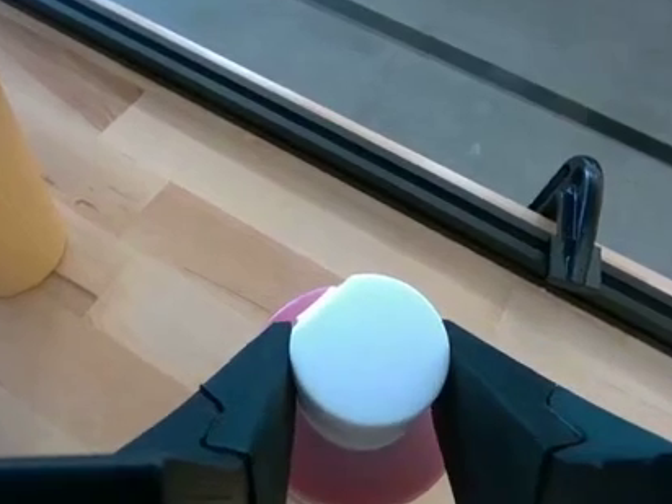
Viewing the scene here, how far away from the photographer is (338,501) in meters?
0.110

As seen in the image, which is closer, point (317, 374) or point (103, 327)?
point (317, 374)

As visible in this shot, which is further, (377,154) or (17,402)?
(377,154)

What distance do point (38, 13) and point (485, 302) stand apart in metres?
0.332

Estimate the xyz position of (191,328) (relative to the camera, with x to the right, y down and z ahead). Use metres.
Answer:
(-0.070, 0.037, 0.254)

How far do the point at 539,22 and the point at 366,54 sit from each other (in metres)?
0.602

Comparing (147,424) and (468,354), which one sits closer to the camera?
(468,354)

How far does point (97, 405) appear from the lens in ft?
0.766

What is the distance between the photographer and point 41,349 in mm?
242

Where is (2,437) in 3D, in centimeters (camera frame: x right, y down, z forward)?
(-14.5, 8.1, 22.3)

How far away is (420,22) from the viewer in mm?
1659

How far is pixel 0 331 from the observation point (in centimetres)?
24.5

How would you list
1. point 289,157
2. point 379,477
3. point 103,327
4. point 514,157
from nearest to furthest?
1. point 379,477
2. point 103,327
3. point 289,157
4. point 514,157

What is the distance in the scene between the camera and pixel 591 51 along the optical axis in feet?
5.470

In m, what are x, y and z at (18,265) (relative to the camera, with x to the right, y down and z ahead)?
(-0.144, 0.006, 0.235)

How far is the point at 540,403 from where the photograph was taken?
0.071m

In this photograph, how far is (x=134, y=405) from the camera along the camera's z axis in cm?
23.5

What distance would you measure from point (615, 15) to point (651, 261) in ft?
3.066

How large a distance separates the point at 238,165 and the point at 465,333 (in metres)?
0.227

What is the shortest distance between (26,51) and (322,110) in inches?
7.55

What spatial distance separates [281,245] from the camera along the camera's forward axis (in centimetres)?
27.9

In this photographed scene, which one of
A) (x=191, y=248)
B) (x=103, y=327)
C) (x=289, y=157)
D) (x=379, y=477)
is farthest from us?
(x=289, y=157)

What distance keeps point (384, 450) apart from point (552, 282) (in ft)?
0.601
